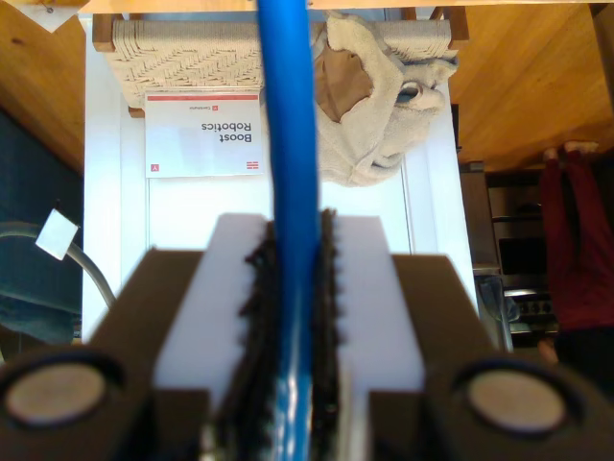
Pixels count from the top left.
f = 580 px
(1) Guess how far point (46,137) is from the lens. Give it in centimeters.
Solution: Approximately 277.7 cm.
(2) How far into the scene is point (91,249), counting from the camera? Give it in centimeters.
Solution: It's 163.1 cm away.
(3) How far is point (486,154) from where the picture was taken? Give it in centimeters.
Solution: The camera is 348.3 cm from point (486,154).
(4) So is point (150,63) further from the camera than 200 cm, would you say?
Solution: no
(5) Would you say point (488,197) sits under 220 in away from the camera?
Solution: yes
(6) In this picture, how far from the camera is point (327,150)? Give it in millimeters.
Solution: Estimated at 1649 mm.
